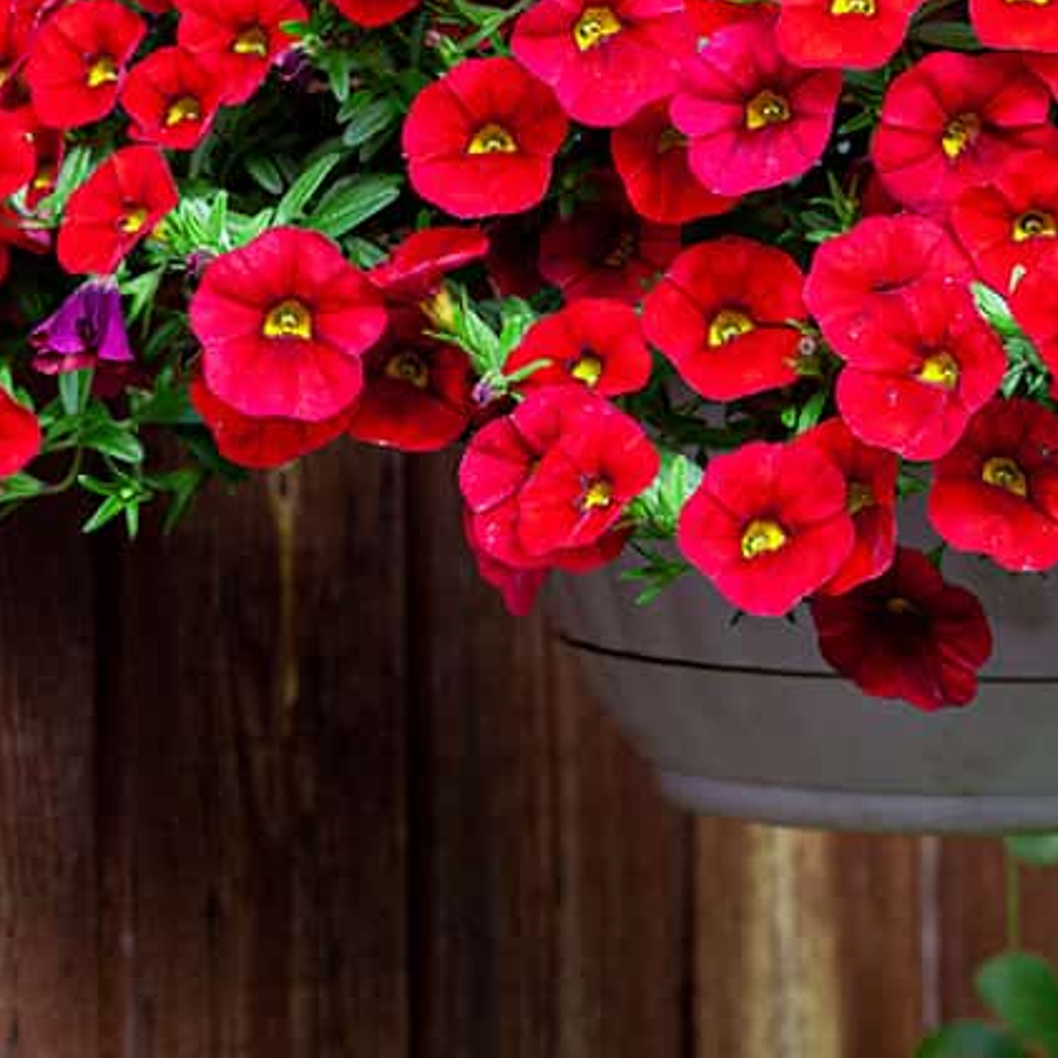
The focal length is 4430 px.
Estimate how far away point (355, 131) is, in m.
0.937
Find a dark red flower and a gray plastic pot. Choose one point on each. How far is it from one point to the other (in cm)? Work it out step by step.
Dark red flower: at (287, 327), depth ≈ 88.9 cm
Gray plastic pot: at (943, 770), depth ≈ 97.8 cm
Gap in the image plane ≈ 16.6 cm
Depth gap = 97.8 - 88.9 = 8.9 cm
Distance = √(gap in the image plane² + depth gap²) = √(16.6² + 8.9²) = 18.8 cm
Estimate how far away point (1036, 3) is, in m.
0.887
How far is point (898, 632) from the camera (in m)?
0.906
